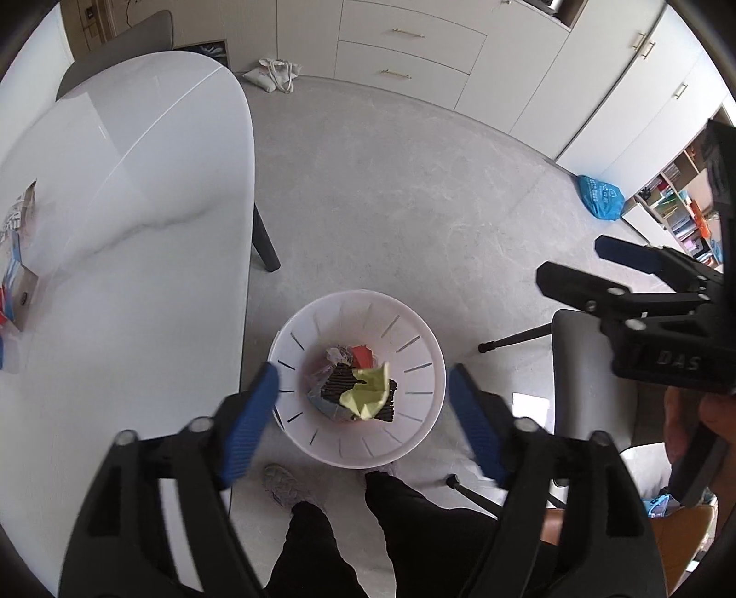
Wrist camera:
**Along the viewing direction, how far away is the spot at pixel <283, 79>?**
133.1 centimeters

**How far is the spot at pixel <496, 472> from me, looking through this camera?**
6.5 centimeters

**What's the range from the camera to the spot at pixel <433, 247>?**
109.8 centimeters

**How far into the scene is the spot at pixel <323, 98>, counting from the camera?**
136.1 centimeters

